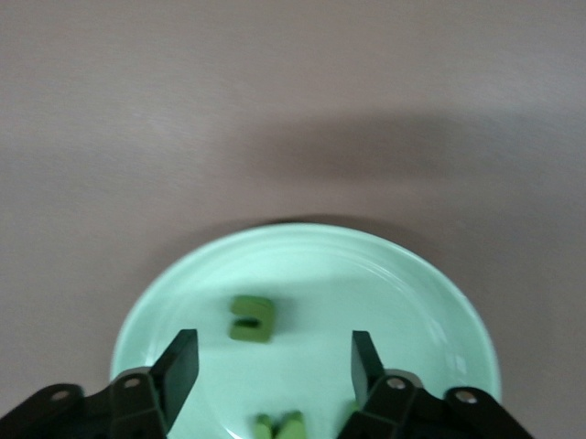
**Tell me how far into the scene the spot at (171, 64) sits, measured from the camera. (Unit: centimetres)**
I'd estimate 17.2 centimetres.

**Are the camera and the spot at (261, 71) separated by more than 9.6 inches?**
No.

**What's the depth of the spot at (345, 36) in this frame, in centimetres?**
That's 16.8 centimetres.

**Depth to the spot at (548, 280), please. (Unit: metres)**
The camera is 0.194 metres from the spot at (548, 280).

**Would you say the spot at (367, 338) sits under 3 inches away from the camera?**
No.

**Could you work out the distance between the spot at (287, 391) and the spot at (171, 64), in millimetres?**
Best guess: 189 millimetres.

